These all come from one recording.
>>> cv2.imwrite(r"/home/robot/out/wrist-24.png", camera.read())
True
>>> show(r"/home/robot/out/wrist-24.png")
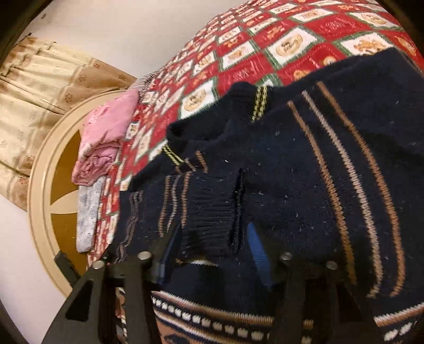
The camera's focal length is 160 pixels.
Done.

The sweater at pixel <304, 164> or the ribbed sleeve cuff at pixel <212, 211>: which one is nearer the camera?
The nearer one is the sweater.
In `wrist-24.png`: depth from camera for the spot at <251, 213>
124 mm or so.
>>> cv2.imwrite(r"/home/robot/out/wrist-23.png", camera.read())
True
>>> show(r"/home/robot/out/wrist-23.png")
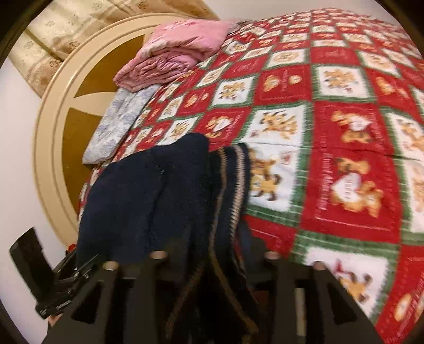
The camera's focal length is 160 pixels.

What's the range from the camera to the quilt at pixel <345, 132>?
116 mm from the camera.
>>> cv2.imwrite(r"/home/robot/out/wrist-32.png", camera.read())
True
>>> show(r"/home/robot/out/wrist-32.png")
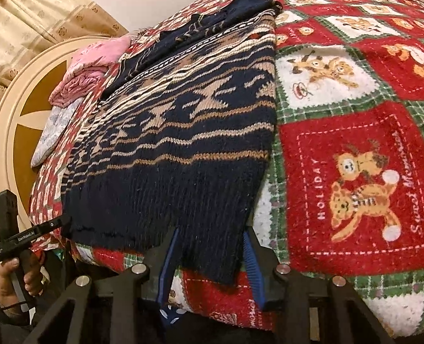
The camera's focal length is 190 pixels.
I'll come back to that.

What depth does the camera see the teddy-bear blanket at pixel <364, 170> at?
I'd estimate 82 mm.
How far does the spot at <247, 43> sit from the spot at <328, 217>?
Straight line: 199 mm.
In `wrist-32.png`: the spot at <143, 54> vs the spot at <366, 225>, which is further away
It would be the spot at <143, 54>.
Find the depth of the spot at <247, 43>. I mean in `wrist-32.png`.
I'd estimate 185 mm.
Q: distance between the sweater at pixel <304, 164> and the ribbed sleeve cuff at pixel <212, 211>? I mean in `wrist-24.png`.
89 mm or so.
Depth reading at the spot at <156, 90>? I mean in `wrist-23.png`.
The camera is 584 mm from the spot at <156, 90>.
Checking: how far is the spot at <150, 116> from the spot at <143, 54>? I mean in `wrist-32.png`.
Close to 370 mm.
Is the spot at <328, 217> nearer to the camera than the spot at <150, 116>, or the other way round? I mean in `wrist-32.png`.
Closer: the spot at <328, 217>
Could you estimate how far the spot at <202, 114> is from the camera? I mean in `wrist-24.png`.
It's 213 mm away.
